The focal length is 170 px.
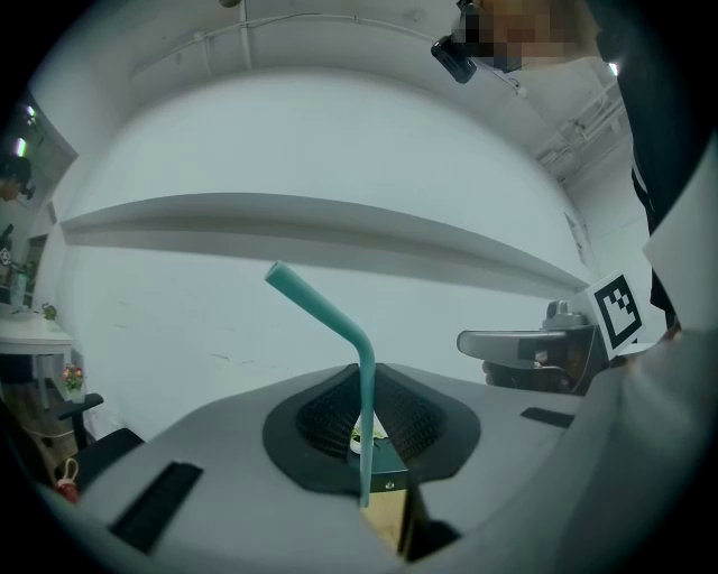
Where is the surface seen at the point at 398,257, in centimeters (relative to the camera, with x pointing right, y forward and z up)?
(14.2, 63.5, 10.7)

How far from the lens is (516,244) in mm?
598

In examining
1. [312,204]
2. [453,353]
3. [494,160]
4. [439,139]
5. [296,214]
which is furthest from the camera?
[494,160]

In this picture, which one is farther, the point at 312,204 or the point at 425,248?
the point at 425,248

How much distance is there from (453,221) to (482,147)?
0.849 meters

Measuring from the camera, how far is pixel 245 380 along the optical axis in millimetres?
443

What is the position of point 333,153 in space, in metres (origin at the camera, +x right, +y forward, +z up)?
(-0.097, 0.499, 0.461)

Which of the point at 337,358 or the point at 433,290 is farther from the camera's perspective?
the point at 433,290

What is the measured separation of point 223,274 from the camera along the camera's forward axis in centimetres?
49.9

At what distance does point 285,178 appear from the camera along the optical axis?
1.445 feet

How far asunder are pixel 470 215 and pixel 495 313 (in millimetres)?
474

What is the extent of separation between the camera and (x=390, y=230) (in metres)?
0.602

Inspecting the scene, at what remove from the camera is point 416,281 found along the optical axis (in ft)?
2.057

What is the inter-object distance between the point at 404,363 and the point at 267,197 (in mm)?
701

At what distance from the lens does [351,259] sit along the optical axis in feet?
1.960

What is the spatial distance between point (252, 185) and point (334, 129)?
40.8cm

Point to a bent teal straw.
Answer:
(365, 386)

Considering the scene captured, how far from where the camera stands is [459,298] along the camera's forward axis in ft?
2.138
